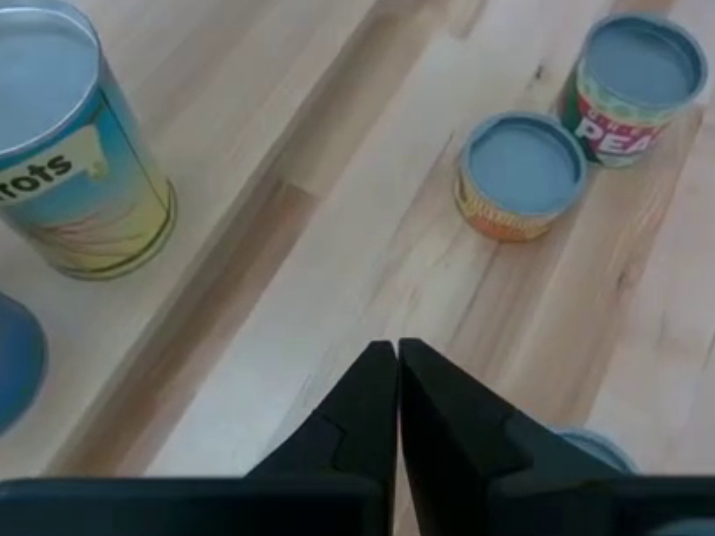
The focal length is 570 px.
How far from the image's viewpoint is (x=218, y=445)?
0.903 ft

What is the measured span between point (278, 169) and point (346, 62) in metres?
0.091

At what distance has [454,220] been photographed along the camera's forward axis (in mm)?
327

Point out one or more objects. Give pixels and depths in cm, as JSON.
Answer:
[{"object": "short can", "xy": [635, 86], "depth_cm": 30.3}]

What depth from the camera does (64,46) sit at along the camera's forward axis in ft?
0.603

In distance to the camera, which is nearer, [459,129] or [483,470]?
[483,470]

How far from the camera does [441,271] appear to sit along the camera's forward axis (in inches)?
12.39

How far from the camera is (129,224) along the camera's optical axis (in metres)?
0.231

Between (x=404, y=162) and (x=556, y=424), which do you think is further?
(x=404, y=162)

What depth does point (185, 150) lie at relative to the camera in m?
0.284

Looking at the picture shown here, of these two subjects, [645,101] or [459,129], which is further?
[459,129]

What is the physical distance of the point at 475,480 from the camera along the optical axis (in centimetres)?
6.3

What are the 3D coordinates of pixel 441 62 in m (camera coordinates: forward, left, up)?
(0.371, -0.055, 0.134)

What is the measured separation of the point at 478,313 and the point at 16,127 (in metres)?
0.227

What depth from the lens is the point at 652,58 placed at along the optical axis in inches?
12.20

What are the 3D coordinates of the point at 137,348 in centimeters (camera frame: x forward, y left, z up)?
(25.0, 9.8, -3.6)

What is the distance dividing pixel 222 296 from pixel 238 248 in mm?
29

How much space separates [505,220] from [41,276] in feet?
0.749
